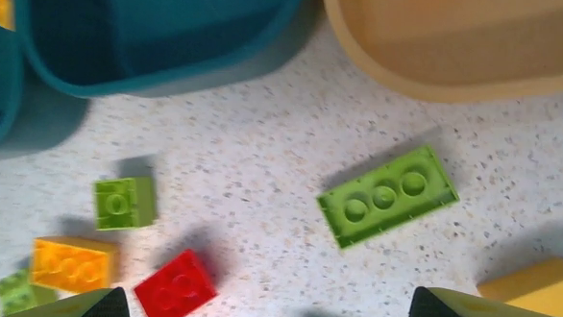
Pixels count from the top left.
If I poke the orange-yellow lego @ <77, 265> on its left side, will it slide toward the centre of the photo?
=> yes
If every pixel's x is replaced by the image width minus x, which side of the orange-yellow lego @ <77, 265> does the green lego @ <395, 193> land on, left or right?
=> left
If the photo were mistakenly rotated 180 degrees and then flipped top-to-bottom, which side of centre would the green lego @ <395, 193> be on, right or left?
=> left
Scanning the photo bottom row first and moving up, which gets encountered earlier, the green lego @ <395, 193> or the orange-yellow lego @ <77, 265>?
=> the orange-yellow lego
